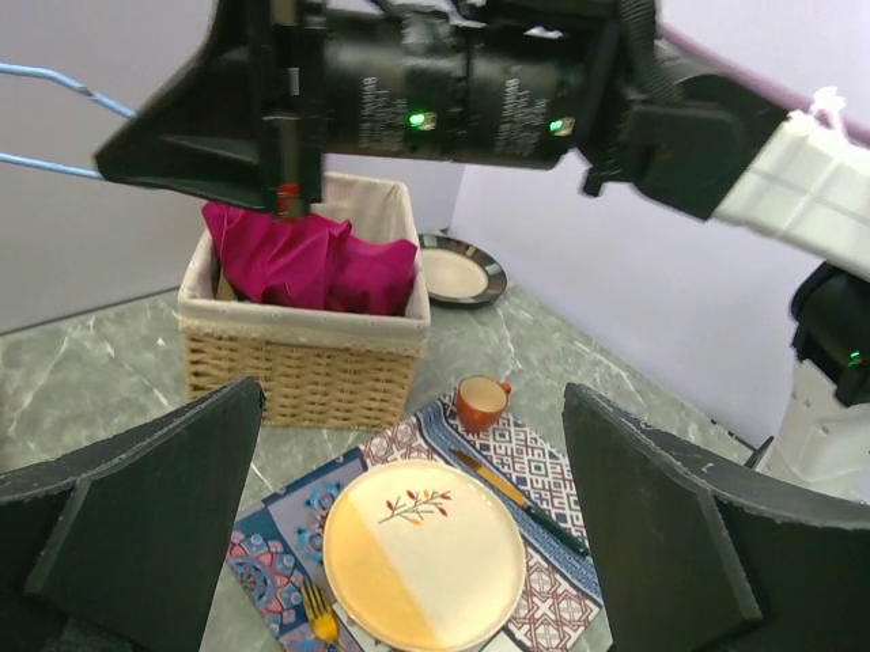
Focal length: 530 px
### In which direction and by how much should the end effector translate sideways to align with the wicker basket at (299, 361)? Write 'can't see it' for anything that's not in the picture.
14.1 cm left

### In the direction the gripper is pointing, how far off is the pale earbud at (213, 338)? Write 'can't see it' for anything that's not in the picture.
can't see it

